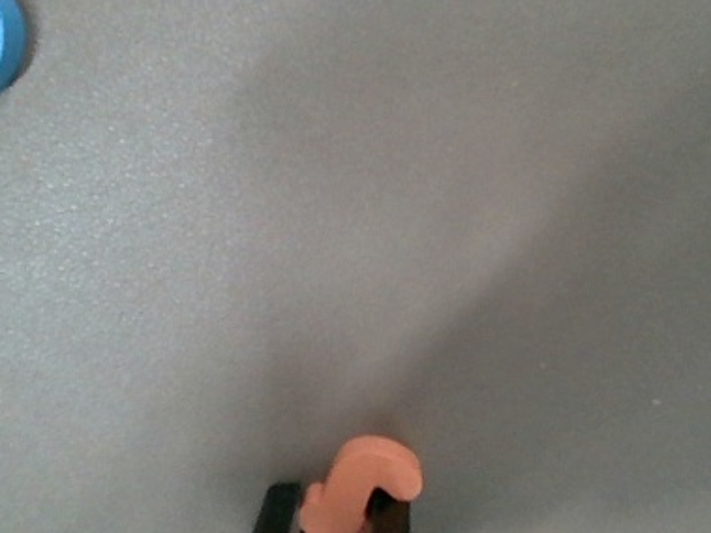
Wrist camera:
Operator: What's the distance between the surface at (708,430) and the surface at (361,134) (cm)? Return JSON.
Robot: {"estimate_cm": 9.5}
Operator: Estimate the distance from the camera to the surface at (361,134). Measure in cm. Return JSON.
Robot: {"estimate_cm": 13.9}
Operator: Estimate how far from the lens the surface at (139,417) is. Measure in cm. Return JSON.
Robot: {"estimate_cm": 15.4}
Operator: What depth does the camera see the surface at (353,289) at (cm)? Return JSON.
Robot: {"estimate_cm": 14.6}
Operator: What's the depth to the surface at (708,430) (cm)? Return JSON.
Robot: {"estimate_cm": 14.9}
